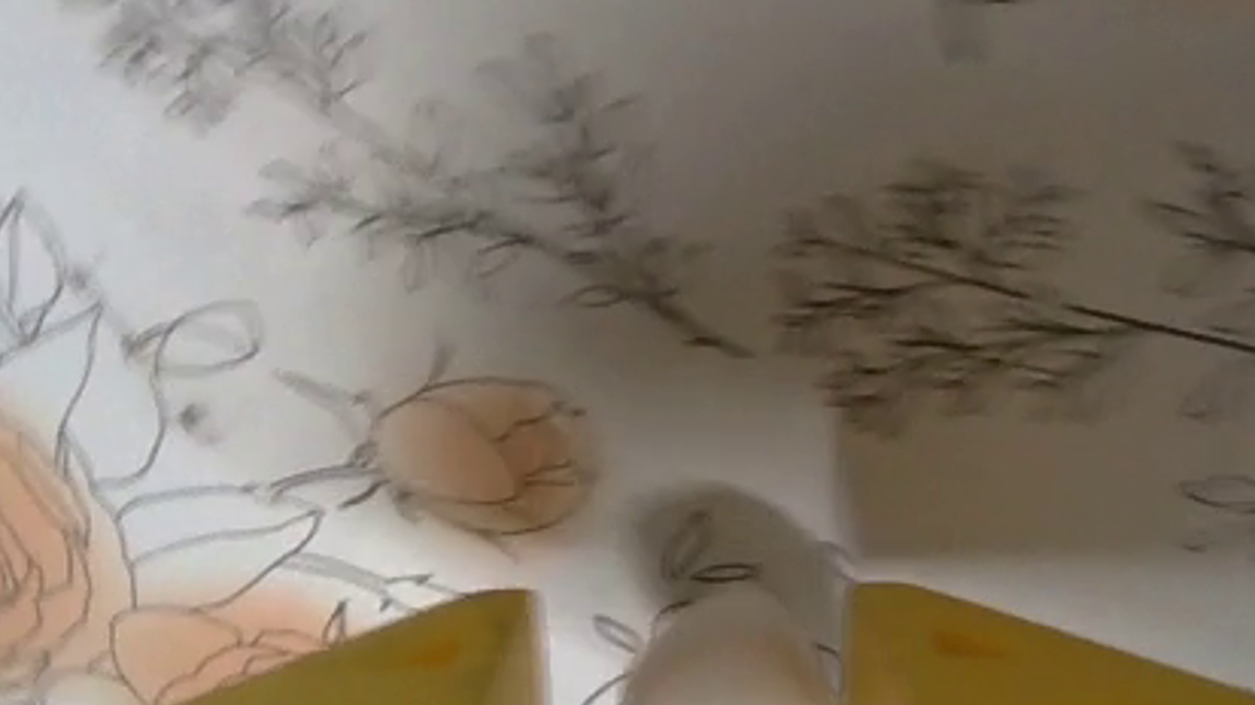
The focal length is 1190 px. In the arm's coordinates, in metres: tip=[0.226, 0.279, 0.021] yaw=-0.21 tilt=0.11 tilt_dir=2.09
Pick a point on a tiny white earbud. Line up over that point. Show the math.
Tiny white earbud: pixel (733, 691)
Going straight down, the gripper lands at: (702, 554)
Error right in the picture ≈ 0.003 m
Error up in the picture ≈ -0.010 m
Picture right, in the arm's axes = (cos(yaw), sin(yaw)) = (cos(-0.21), sin(-0.21)) = (0.978, -0.208)
Picture up, in the arm's axes = (-sin(yaw), cos(yaw)) = (0.208, 0.978)
Move = error right × picture right + error up × picture up = 0.003 × (0.978, -0.208) + (-0.010) × (0.208, 0.978) = (0.001, -0.010) m
Target = tip + move = (0.226, 0.279) + (0.001, -0.010) = (0.227, 0.269) m
Length of the move = √(0.001² + (-0.010)²) = 0.010 m
Lined up before the move (within 0.02 m)? 0.010 < 0.02, so yes
